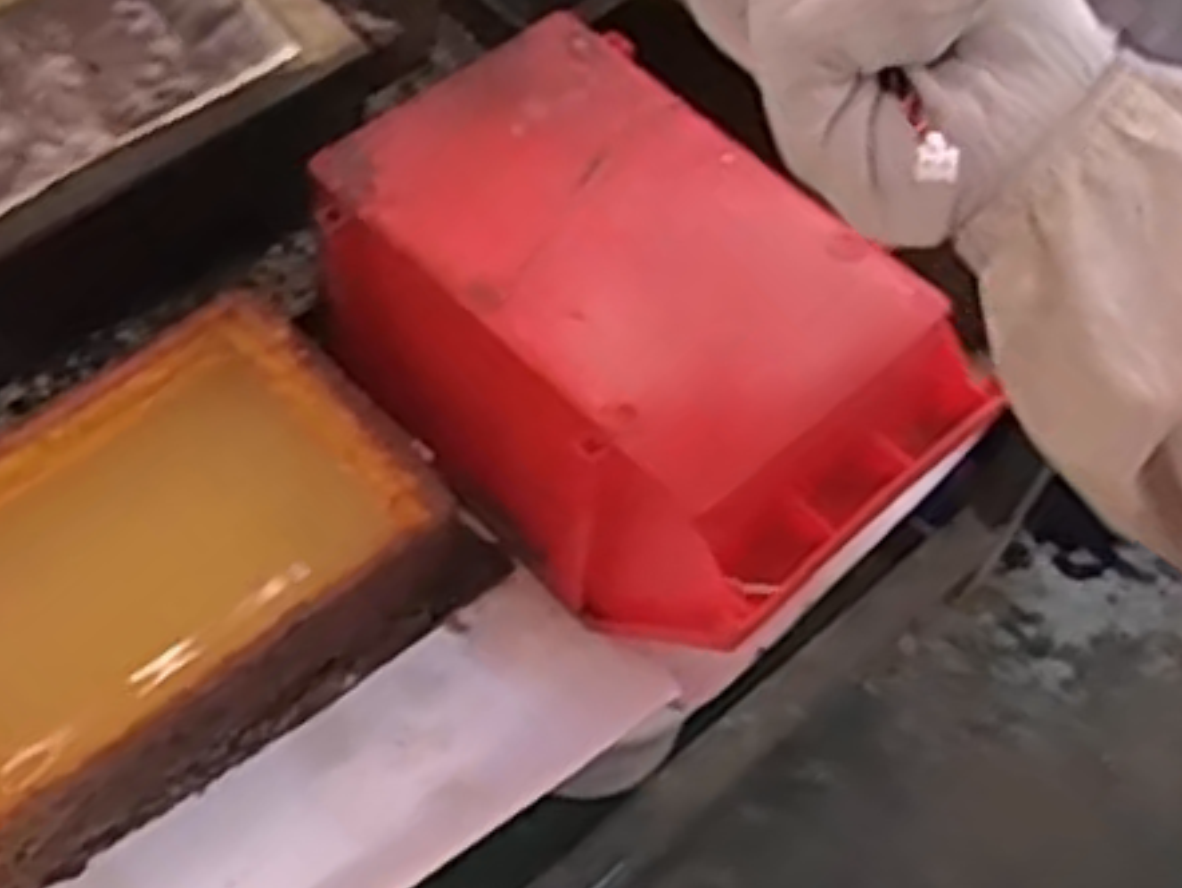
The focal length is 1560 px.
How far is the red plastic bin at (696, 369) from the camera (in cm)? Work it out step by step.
Edge pixels: (419, 92), (842, 546)
Physical span ≈ 24.0 cm
Span in the image = sqrt((842 - 419)^2 + (546 - 92)^2) = 621 px
Distance from the camera = focal length * physical span / span in the image = 1560 * 24.0 / 621 = 60.3 cm
